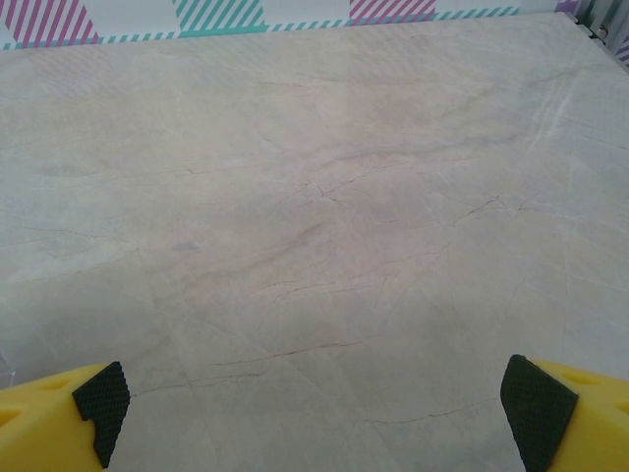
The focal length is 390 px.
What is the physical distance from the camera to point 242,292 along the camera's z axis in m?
0.188

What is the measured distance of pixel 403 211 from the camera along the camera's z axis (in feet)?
0.709

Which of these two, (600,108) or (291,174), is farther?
(600,108)

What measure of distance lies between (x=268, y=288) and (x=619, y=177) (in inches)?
8.40

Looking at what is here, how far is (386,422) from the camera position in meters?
0.149

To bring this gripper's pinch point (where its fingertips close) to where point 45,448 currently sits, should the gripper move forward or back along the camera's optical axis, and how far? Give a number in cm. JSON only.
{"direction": "back", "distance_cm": 2.6}

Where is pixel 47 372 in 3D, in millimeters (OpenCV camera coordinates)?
(-115, 59, 168)

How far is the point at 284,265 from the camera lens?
0.647 ft

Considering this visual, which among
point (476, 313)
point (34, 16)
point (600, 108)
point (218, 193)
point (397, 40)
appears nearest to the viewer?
point (476, 313)

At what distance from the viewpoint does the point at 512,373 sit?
8.9cm

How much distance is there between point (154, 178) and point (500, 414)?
0.735ft

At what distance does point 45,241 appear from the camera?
216mm

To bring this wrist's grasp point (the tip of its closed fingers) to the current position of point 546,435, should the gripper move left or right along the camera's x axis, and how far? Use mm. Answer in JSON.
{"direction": "right", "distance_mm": 47}

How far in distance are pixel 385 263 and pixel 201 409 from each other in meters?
0.107

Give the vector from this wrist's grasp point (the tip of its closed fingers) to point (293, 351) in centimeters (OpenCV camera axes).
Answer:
(-0.9, 1.5, 7.6)

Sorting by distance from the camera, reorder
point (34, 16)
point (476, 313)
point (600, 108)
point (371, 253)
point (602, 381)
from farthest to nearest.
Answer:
point (34, 16) > point (600, 108) > point (371, 253) > point (476, 313) > point (602, 381)

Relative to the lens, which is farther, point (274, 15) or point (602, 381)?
point (274, 15)

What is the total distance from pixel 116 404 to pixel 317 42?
34.4 cm

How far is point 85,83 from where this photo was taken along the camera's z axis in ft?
1.075

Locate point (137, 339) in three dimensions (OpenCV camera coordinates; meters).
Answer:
(-0.079, 0.047, 0.175)

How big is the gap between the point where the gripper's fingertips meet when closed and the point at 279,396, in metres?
0.072

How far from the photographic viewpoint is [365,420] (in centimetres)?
15.0

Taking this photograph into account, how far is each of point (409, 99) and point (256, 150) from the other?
0.401 feet

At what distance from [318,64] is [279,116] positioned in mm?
81

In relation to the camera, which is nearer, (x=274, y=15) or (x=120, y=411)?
(x=120, y=411)

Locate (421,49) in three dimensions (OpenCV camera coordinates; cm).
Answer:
(9.7, -16.4, 33.4)

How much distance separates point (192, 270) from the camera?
198 mm
